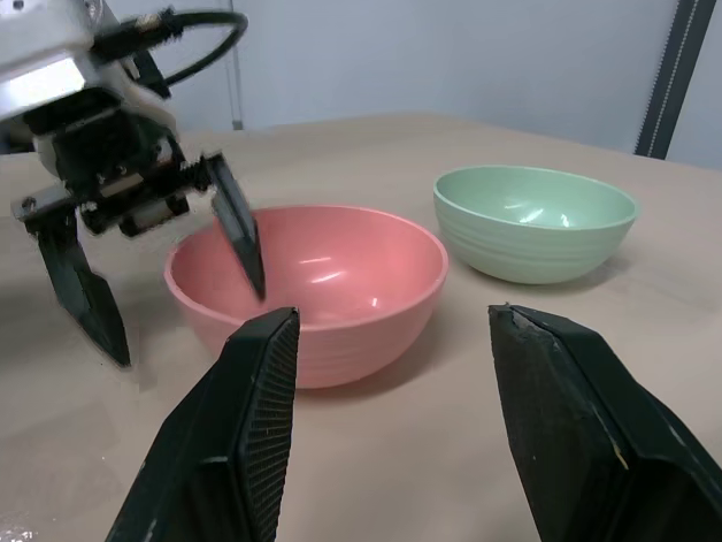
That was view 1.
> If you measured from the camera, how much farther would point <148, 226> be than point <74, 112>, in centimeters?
approx. 5.8 centimetres
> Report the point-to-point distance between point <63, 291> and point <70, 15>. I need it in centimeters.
approx. 11.0 centimetres
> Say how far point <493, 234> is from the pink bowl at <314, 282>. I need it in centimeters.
approx. 10.7 centimetres
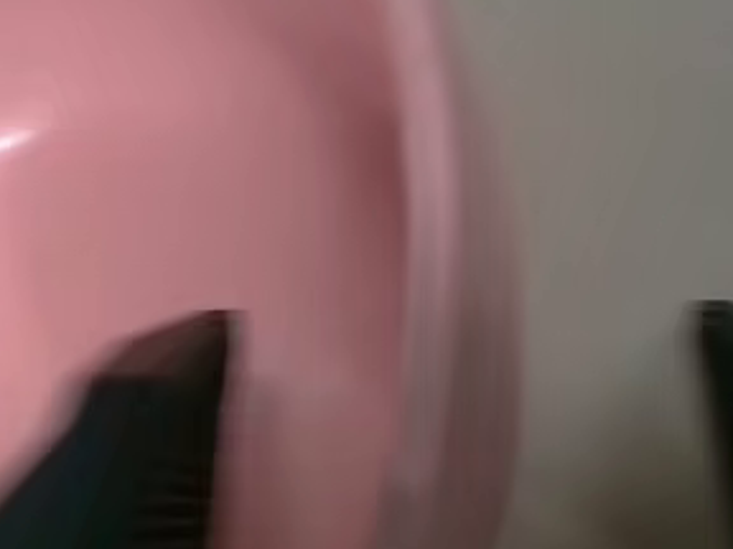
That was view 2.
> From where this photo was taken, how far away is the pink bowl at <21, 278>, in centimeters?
approx. 16.1 centimetres
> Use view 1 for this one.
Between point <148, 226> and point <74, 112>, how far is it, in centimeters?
approx. 6.8 centimetres
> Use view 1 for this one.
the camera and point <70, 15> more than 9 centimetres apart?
yes
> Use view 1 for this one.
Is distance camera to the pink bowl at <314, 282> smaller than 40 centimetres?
yes
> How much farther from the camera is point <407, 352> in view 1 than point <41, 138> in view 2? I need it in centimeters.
7.0 centimetres
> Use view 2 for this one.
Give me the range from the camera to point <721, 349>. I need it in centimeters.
approx. 9.1 centimetres
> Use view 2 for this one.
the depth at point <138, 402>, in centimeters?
approx. 7.8 centimetres
